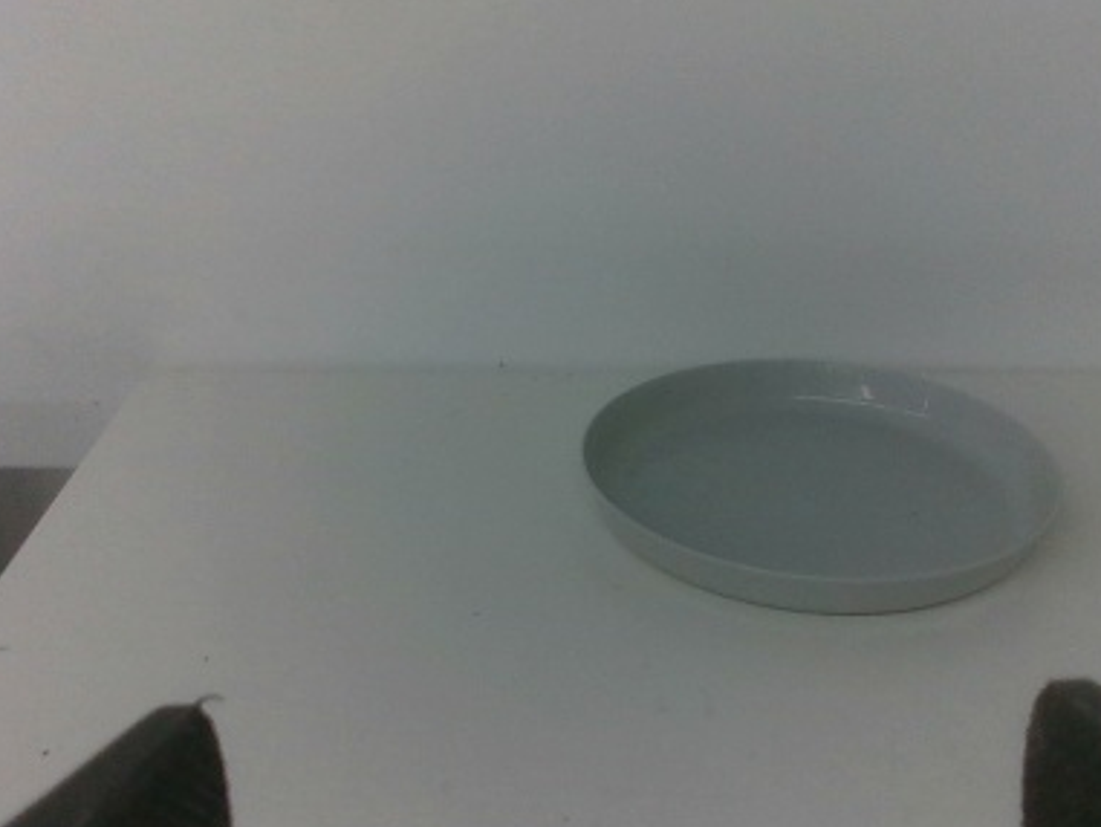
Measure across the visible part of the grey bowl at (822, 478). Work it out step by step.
True size ≈ 18.1 cm
Edge pixels: (586, 464), (1060, 511)
Apparent size = sqrt((1060 - 586)^2 + (511 - 464)^2) = 476 px
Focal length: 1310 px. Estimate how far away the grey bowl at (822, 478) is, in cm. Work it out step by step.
Distance = focal length * true size / apparent size = 1310 * 18.1 / 476 = 49.8 cm
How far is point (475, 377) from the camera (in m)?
0.635
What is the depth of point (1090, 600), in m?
0.464
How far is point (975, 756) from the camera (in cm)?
38.9
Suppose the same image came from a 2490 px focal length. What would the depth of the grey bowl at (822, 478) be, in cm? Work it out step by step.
Distance = focal length * true size / apparent size = 2490 * 18.1 / 476 = 94.7 cm
